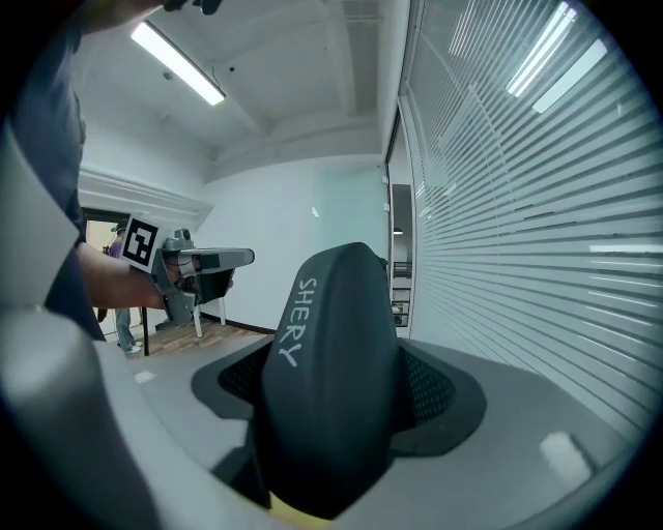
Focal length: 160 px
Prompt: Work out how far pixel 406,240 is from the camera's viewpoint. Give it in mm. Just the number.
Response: 1965

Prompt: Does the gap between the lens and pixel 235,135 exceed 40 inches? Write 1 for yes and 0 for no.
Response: 1

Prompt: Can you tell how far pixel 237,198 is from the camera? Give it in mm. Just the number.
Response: 2082

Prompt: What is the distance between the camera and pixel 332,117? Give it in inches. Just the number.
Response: 71.3

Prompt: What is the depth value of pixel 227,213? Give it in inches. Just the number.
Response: 84.0

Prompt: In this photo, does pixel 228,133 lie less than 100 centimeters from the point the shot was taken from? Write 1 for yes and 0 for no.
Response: 0

